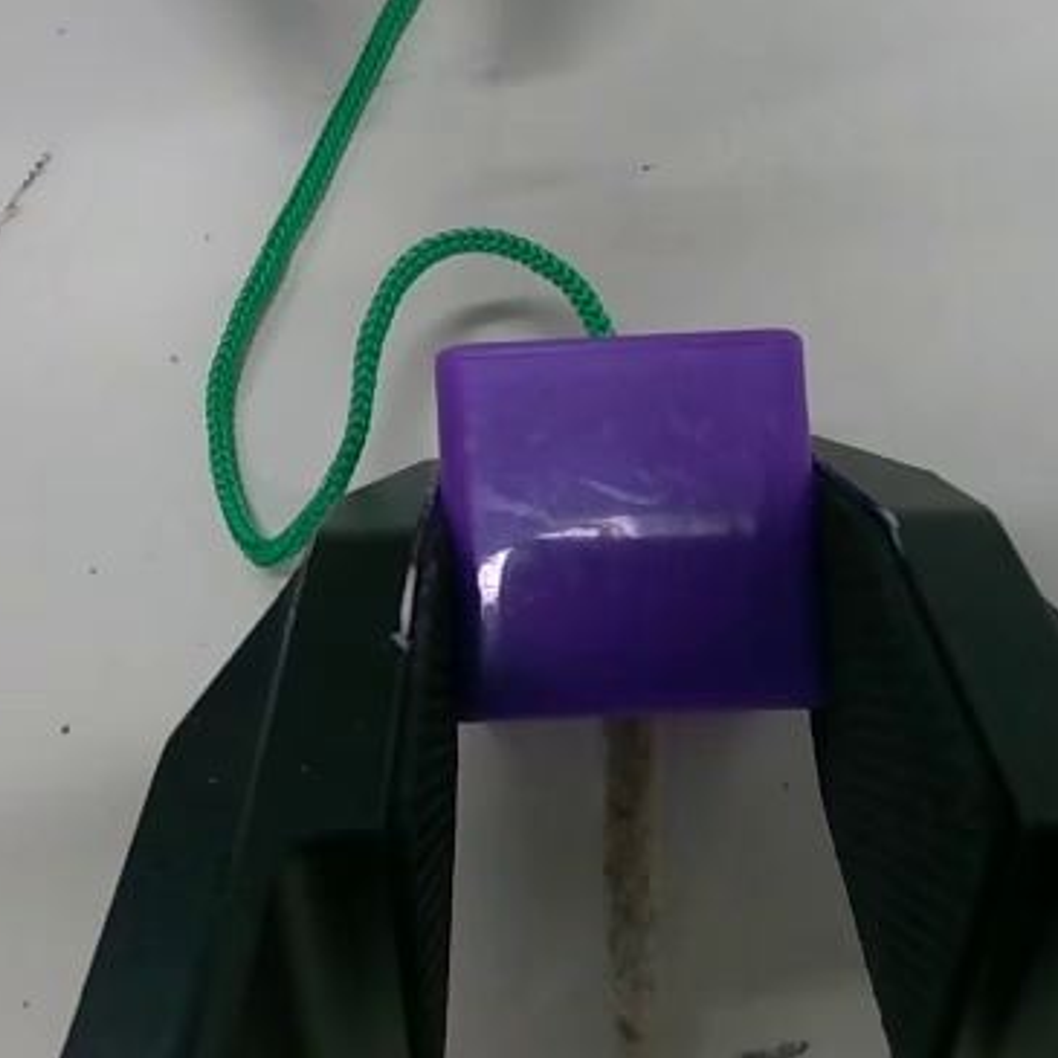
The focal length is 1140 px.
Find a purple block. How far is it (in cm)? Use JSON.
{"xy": [621, 476], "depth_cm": 8.5}
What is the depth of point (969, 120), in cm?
12.4
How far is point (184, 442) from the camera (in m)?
0.115
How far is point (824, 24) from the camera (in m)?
0.129
